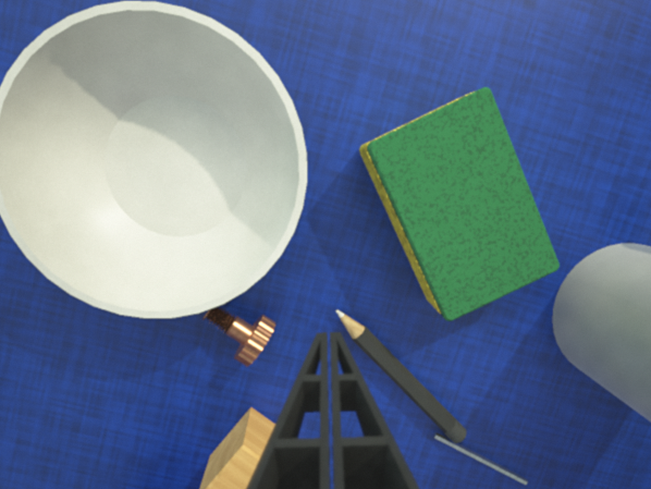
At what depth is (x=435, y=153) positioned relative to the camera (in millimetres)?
186

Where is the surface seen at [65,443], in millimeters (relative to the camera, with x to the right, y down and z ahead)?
(-131, 101, 233)

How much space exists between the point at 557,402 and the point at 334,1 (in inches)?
9.10

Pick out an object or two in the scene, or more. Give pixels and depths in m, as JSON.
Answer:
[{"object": "cube", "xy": [235, 465], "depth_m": 0.203}, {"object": "bowl", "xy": [146, 159], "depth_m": 0.208}, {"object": "bolt", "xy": [243, 333], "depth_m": 0.211}, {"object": "pencil", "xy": [404, 379], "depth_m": 0.227}, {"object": "sponge", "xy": [461, 205], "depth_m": 0.190}]

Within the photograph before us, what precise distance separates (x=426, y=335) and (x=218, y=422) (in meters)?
0.12

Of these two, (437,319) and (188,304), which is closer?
(188,304)

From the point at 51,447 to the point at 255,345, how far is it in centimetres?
12.4

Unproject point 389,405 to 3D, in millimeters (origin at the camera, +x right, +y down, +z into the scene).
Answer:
(33, 84, 239)

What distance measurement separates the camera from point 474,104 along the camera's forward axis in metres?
0.18

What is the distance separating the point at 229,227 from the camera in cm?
21.2

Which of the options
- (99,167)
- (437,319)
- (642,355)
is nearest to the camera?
(642,355)

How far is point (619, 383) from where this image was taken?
0.19m

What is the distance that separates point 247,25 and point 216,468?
20.2 cm

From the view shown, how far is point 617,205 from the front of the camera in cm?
22.6

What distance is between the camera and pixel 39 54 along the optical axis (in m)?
0.17

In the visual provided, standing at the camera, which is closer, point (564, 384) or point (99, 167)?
point (99, 167)

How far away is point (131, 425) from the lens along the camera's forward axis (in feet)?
0.77

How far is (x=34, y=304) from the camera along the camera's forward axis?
22.0cm
